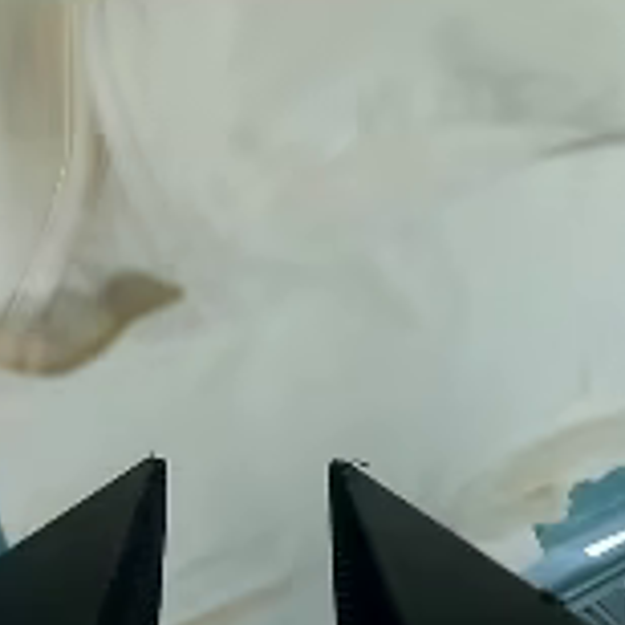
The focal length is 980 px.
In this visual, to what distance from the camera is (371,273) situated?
32.5 cm

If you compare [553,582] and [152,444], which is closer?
[152,444]

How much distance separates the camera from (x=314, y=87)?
265mm

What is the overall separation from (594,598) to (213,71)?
0.500m

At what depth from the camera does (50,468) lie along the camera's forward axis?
0.938ft

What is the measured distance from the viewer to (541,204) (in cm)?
36.1

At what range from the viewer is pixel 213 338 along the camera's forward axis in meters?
0.297

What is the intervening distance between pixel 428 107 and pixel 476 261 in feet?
0.256

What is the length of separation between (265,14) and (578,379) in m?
0.273

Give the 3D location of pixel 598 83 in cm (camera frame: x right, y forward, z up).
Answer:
(9.7, 34.0, 7.8)

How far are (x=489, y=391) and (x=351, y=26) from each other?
7.81 inches

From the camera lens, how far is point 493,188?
0.338 m

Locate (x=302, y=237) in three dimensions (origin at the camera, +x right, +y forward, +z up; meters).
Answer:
(-0.003, 0.295, 0.023)

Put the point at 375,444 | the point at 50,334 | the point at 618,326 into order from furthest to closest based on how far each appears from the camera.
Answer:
the point at 618,326, the point at 375,444, the point at 50,334

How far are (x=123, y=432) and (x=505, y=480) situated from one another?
231 mm

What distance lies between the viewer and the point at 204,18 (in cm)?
23.3

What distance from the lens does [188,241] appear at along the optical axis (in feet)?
0.885

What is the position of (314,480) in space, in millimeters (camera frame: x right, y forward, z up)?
(1, 370, -64)

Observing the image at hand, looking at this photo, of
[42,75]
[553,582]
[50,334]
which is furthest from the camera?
[553,582]

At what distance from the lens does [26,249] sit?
0.239m

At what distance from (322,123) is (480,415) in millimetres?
189

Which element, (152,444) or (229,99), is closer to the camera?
(229,99)
